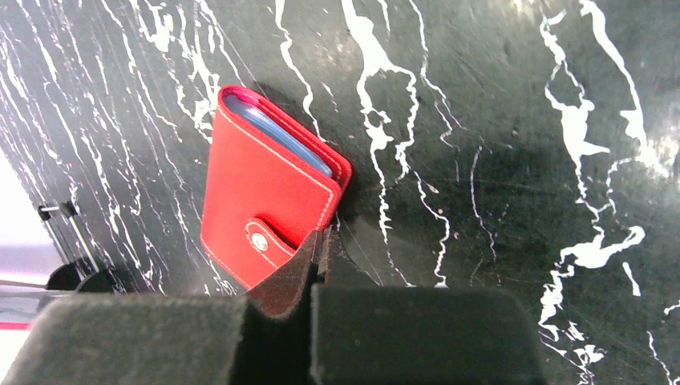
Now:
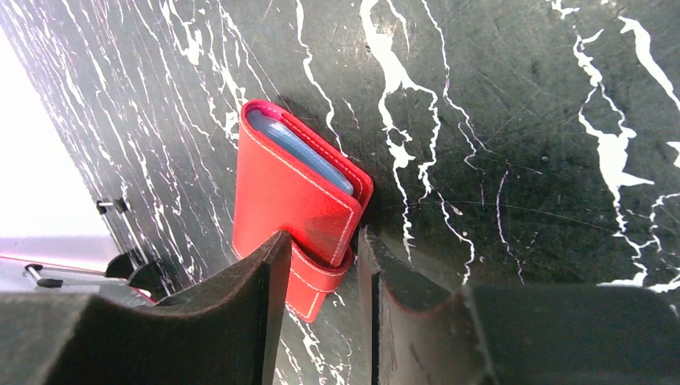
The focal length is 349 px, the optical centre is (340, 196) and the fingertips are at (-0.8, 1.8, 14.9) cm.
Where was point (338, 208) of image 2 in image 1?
[318, 191]
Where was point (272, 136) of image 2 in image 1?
[249, 120]
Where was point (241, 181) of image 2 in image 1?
[214, 169]
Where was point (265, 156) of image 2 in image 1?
[242, 139]
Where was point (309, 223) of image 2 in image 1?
[287, 207]
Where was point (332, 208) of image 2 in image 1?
[311, 190]
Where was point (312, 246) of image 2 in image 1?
[289, 231]
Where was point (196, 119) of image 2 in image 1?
[162, 109]
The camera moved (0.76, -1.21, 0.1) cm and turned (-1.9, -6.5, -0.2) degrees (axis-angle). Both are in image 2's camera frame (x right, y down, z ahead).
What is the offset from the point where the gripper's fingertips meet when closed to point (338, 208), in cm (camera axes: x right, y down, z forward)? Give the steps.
In image 1: (318, 191)
Lens distortion: small
Without the rotation = (318, 191) rotated by (1.9, 6.5, 0.2) degrees = (358, 179)
Parallax in y = 179 − 208 = -29 px
Pixels from centre = 179 − 196 = -17 px
Depth = (focal length × move down − pixels from centre × move ahead) ÷ parallax = (349 × (-1.21) − (-17) × 0.1) ÷ (-29) = (-422.29 − (-1.7)) ÷ (-29) = -420.59 ÷ (-29) = 14.5 cm
Right of the camera = (x − centre x) × depth ÷ focal length = (338 − 340) × 14.5 ÷ 349 = -0.1 cm
Down from the camera = (y − centre y) × depth ÷ focal length = (208 − 196) × 14.5 ÷ 349 = 0.5 cm
From the fingertips = (right, down, depth) − fingertips = (-0.1, 0.5, 14.5) − (-0.8, 1.8, 14.9) = (0.7, -1.3, -0.4) cm
Would the fingertips close on that exact spot? maybe
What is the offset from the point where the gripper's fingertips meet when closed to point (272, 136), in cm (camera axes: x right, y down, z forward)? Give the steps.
In image 1: (249, 120)
Lens distortion: small
Without the rotation = (249, 120) rotated by (1.9, 6.5, 0.2) degrees = (290, 109)
Parallax in y = 109 − 136 = -27 px
Pixels from centre = 109 − 196 = -87 px
Depth = (focal length × move down − pixels from centre × move ahead) ÷ parallax = (349 × (-1.21) − (-87) × 0.1) ÷ (-27) = (-422.29 − (-8.7)) ÷ (-27) = -413.59 ÷ (-27) = 15.3 cm
Right of the camera = (x − centre x) × depth ÷ focal length = (272 − 340) × 15.3 ÷ 349 = -3.0 cm
Down from the camera = (y − centre y) × depth ÷ focal length = (136 − 196) × 15.3 ÷ 349 = -2.6 cm
From the fingertips = (right, down, depth) − fingertips = (-3.0, -2.6, 15.3) − (-0.8, 1.8, 14.9) = (-2.2, -4.4, 0.4) cm
Would the fingertips close on that exact spot? no
